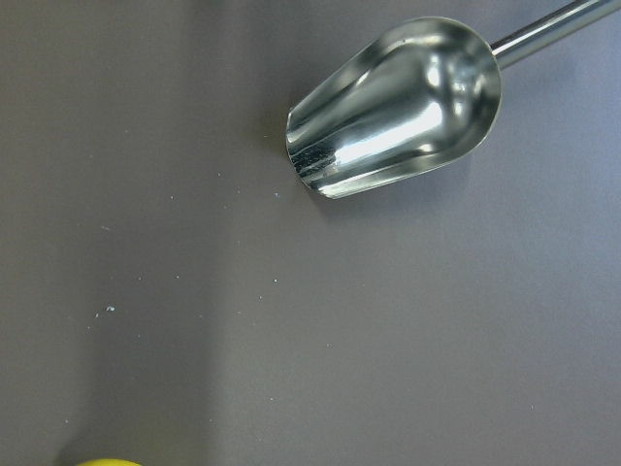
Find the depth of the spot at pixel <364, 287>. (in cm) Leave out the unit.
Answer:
33.6
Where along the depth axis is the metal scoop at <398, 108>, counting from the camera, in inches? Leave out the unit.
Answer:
12.3
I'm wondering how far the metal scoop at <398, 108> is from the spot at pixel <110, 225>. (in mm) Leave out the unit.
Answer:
221
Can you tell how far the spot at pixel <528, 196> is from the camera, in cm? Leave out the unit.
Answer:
34.5
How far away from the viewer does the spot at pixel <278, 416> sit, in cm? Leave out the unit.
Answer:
33.3
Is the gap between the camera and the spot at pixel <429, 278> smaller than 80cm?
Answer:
yes
